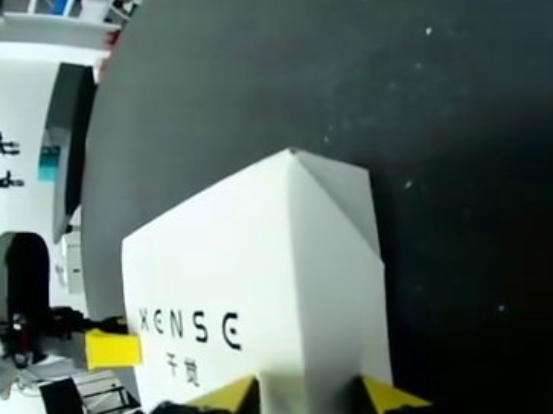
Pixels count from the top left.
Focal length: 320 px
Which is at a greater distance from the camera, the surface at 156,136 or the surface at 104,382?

It would be the surface at 104,382.

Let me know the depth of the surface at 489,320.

About 0.085 m.

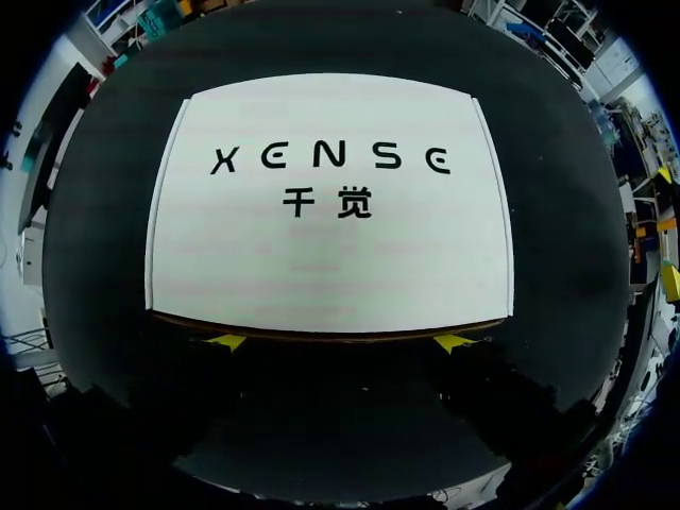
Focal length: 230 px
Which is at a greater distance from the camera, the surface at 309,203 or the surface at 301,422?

It would be the surface at 301,422.

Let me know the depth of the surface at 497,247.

About 0.084 m.

